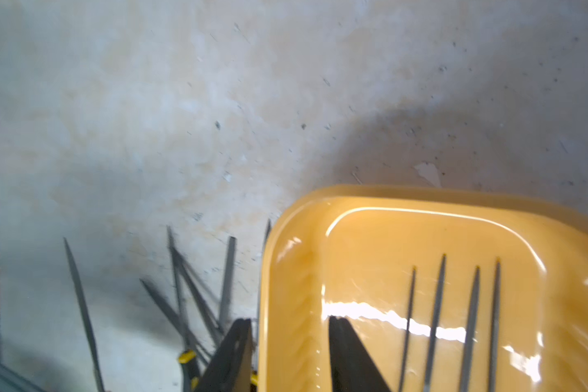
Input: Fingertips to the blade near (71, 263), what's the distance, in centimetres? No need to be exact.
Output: 39 cm.
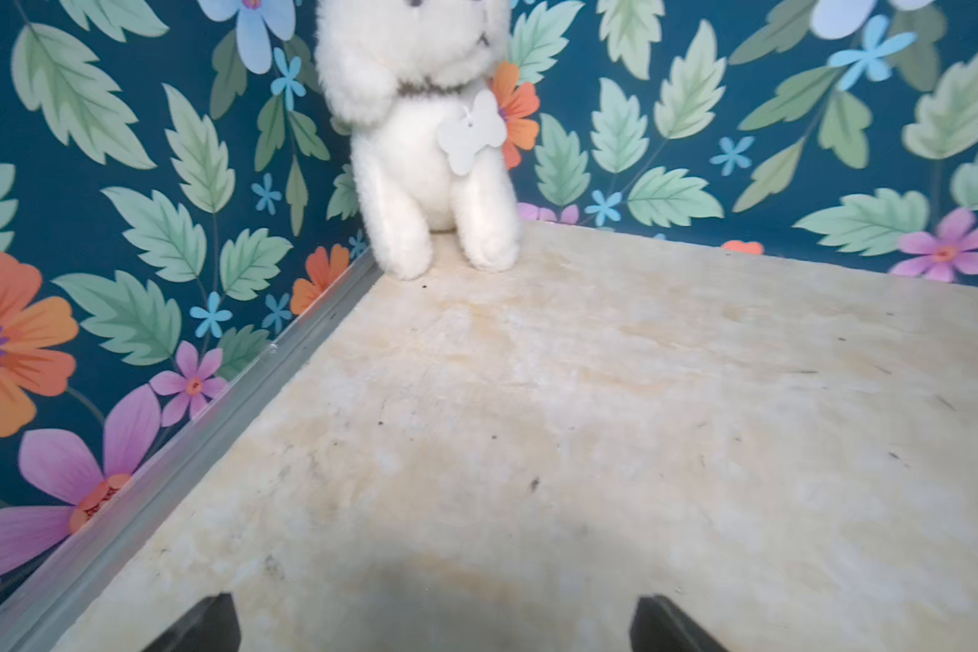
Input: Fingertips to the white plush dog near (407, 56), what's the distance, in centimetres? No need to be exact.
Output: 30 cm.
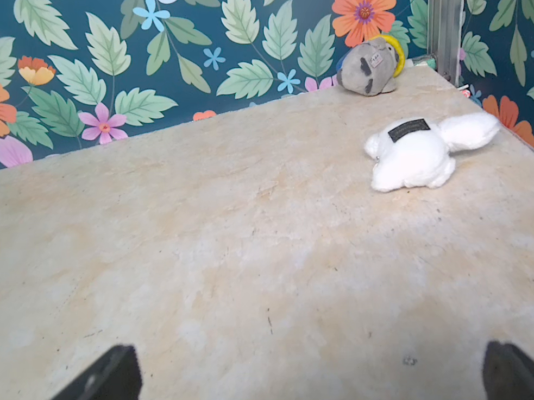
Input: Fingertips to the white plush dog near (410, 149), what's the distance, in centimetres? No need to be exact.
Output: 23 cm.
